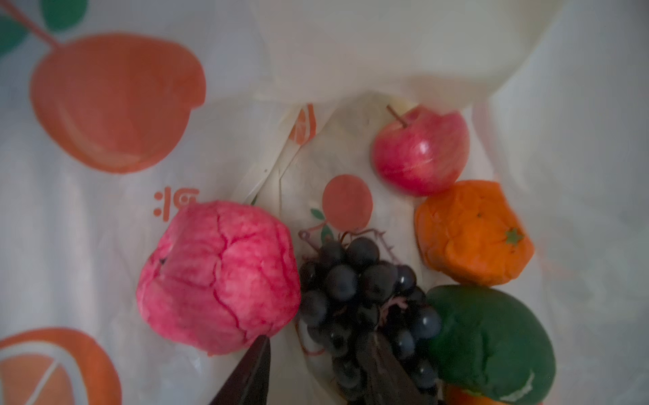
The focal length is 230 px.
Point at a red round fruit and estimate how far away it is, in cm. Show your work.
Pixel: (419, 151)
Edges: (373, 144), (467, 159)
Apparent size = √((467 − 373)² + (159 − 144)²) = 95 px
Physical size ≈ 6.9 cm
Depth = focal length × physical size ÷ apparent size = 230 × 6.9 ÷ 95 = 16.7 cm
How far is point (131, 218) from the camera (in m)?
0.137
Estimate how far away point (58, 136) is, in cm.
12.6
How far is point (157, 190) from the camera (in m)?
0.143
